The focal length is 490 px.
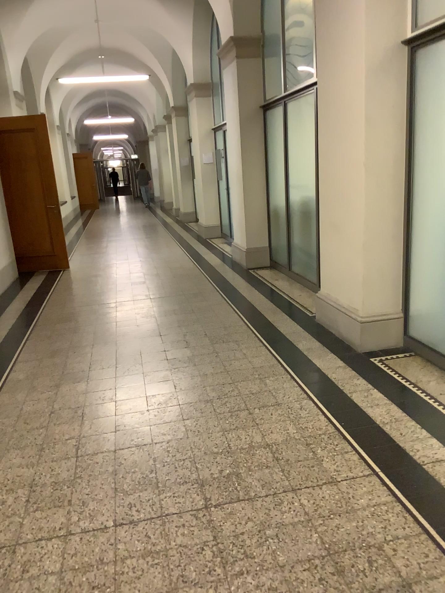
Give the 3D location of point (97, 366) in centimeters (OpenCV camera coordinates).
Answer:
(-98, 56, 386)

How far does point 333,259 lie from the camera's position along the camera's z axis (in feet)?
13.8

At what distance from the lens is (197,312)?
4984 millimetres

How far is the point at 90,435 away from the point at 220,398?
83 centimetres

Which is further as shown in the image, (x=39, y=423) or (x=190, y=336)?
(x=190, y=336)

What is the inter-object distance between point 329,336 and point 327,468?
1.90 meters

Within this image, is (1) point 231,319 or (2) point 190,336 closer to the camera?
(2) point 190,336

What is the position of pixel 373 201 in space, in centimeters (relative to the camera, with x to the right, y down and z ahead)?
(108, -67, 356)

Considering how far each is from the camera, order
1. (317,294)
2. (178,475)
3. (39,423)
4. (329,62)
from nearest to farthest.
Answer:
(178,475) < (39,423) < (329,62) < (317,294)

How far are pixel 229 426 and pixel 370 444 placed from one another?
0.78 meters

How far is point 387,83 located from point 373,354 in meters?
1.93

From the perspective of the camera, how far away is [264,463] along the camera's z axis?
2467 millimetres

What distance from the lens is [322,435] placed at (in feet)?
8.78

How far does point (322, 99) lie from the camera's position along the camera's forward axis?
3.79m

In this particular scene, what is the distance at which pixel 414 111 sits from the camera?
3.47 meters

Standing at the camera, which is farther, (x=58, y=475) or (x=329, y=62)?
(x=329, y=62)

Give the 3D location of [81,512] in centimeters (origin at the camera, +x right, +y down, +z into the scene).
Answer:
(-64, 97, 221)

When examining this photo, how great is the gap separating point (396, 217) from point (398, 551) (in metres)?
2.45

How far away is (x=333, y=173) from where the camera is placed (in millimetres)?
3926

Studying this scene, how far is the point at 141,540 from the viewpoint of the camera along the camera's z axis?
202cm

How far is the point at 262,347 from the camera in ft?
13.1

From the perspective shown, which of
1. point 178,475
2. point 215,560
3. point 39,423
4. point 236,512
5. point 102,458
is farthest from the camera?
point 39,423

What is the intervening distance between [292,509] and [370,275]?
2062 mm
